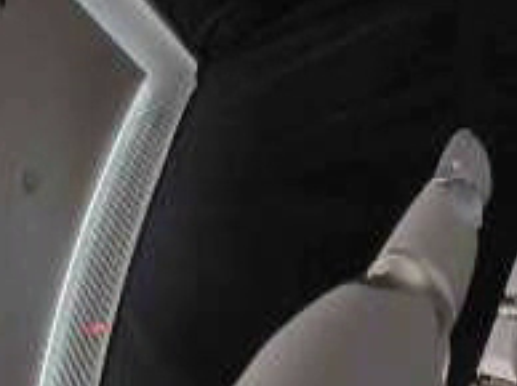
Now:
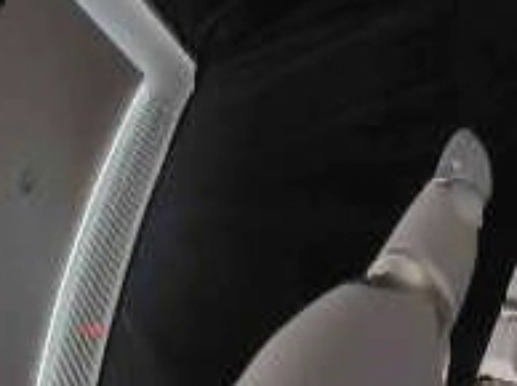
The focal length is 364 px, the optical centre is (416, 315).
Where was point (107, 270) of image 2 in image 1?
[109, 270]
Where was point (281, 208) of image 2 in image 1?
[281, 208]
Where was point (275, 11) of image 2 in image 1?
[276, 11]
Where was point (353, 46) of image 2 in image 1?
[353, 45]
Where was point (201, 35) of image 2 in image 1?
[201, 35]
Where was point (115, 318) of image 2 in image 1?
[117, 317]
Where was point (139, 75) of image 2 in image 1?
[141, 75]
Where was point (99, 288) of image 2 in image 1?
[101, 288]
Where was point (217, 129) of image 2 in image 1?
[218, 128]
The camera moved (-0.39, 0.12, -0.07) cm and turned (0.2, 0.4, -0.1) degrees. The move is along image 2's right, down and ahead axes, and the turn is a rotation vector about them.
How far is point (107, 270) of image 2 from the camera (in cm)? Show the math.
Match in image 1: (109, 270)
Lens distortion: too large to triangulate
Depth by eye ≈ 110.7 cm
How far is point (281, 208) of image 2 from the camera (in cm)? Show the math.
Match in image 1: (281, 208)
Lens distortion: too large to triangulate
Depth by eye ≈ 88.4 cm
